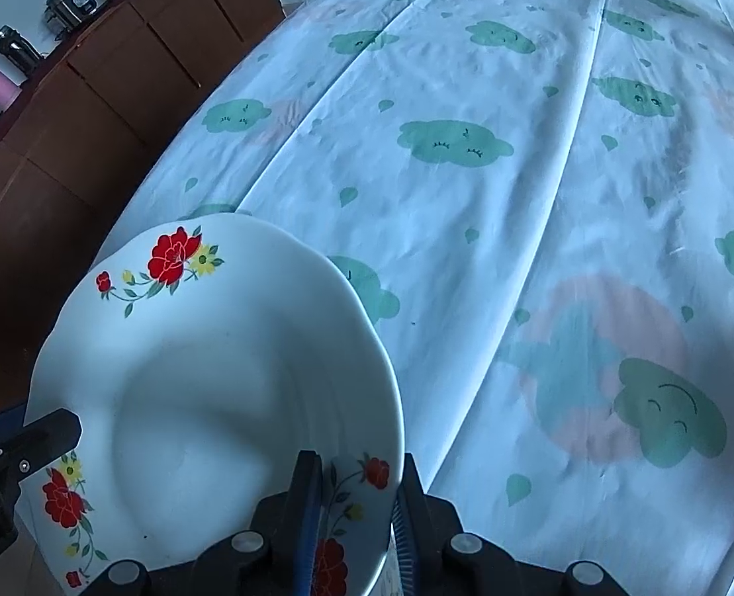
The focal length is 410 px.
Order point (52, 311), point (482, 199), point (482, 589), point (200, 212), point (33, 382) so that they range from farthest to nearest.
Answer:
point (52, 311) → point (200, 212) → point (482, 199) → point (33, 382) → point (482, 589)

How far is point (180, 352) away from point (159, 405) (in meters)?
0.024

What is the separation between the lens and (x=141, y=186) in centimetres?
30.4

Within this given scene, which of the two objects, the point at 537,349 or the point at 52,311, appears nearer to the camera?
the point at 537,349

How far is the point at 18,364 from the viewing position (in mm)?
1296

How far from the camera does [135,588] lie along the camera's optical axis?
52mm

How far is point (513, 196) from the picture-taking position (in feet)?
0.682

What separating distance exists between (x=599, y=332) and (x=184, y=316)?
18.4 cm

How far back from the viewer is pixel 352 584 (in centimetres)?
8.9

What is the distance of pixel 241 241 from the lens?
14.5 cm

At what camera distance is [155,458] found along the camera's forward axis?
5.61 inches

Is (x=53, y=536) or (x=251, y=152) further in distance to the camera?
(x=251, y=152)

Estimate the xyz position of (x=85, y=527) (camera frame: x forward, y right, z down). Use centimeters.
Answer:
(12.4, -12.3, 9.5)

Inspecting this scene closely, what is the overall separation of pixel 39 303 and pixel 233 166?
1702 mm

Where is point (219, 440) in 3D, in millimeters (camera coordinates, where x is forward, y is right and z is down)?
(140, -56, 53)

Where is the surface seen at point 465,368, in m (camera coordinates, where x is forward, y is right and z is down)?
(0.177, 0.044, 0.031)

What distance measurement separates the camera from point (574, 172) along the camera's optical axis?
0.674 ft

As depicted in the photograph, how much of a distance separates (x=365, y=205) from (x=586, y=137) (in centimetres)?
14.7

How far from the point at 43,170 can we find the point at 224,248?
5.623ft

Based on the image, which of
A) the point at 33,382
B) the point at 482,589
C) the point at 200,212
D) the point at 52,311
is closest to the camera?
the point at 482,589

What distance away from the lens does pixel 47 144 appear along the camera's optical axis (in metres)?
1.179

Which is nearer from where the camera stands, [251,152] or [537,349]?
[537,349]

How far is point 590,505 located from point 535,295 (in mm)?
99
